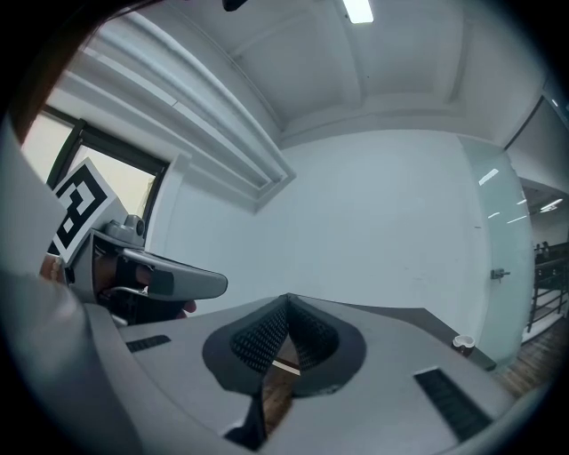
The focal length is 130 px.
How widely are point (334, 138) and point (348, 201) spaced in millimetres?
913

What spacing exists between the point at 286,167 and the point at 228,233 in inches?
38.30

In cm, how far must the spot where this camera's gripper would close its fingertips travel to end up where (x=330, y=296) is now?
122.5

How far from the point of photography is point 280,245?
1.47 meters

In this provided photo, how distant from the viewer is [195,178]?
41.09 inches

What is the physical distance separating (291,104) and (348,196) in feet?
6.33

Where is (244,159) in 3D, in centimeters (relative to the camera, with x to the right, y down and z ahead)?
(-45.5, -75.4, 132.2)

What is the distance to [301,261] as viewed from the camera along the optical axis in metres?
1.32

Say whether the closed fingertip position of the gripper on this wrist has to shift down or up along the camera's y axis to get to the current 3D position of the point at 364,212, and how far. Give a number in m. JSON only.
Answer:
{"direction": "up", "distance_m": 0.206}

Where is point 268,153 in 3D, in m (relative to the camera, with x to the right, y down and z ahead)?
(-0.185, -0.774, 1.256)

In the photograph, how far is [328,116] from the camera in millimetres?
1708

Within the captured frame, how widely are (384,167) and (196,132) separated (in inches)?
71.91

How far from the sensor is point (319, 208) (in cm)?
135.9

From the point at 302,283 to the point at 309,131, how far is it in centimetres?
208.6

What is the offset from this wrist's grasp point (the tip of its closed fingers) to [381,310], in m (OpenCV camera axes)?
(0.749, 0.579, 0.714)

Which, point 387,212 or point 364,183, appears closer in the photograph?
point 387,212

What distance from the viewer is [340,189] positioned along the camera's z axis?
1.30 metres

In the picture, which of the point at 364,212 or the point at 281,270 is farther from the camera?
the point at 281,270

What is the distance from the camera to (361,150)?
1.28m

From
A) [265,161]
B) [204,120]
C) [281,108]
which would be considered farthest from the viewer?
[281,108]

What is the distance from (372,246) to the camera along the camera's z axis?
1053mm

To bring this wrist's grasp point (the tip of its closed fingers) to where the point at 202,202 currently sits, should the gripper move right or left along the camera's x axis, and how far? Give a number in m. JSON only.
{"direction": "left", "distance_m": 0.772}

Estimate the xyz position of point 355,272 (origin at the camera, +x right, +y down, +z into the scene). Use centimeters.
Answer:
(60.3, 37.8, 107.4)

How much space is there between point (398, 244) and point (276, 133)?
237.3cm

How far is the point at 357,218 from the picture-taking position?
45.82 inches

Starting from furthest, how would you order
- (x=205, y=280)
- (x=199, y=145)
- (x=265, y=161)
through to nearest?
(x=265, y=161), (x=199, y=145), (x=205, y=280)

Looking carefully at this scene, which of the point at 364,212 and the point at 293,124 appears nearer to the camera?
the point at 364,212
